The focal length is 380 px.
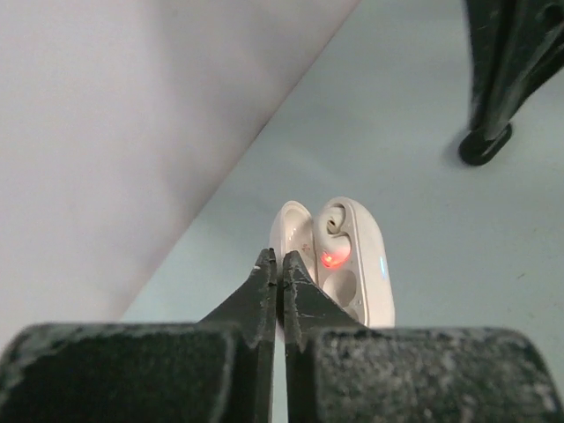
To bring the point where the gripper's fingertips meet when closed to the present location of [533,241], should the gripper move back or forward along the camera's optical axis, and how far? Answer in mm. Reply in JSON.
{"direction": "forward", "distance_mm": 216}

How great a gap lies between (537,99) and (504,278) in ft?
0.72

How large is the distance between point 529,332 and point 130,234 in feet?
1.79

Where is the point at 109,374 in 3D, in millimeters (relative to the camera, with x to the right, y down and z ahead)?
(-15, 14, 32)

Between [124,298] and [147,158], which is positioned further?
[124,298]

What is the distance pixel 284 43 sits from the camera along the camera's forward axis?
64.3 centimetres

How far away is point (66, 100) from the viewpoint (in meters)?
0.49

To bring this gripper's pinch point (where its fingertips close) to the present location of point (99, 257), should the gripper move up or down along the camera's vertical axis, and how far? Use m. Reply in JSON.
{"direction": "down", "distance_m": 0.053}

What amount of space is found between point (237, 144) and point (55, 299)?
0.38 meters

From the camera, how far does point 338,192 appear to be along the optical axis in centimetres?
52.0

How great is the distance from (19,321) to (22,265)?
93 millimetres

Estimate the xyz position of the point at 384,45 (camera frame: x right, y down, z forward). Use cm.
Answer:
(16.6, -26.7, 60.5)

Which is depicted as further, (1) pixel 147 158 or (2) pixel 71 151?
(1) pixel 147 158

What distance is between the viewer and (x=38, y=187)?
505 mm

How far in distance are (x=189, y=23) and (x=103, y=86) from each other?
0.492ft

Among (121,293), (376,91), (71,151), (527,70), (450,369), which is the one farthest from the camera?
(121,293)

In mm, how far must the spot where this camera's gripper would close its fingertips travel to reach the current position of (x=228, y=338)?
111

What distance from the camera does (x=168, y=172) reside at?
1.997ft

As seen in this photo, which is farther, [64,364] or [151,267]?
[151,267]

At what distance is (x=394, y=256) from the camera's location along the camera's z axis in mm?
433

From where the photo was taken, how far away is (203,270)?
59.1 centimetres

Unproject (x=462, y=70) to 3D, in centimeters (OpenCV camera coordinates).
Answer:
(24.3, -19.0, 50.4)

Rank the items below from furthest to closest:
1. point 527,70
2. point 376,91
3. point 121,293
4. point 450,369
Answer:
point 121,293
point 376,91
point 527,70
point 450,369

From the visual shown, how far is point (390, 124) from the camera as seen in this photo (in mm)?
525

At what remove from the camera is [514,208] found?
0.39 meters

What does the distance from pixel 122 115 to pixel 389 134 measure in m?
0.37

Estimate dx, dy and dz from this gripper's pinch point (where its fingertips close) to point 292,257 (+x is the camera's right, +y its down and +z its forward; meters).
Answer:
(0.003, -0.003, -0.015)
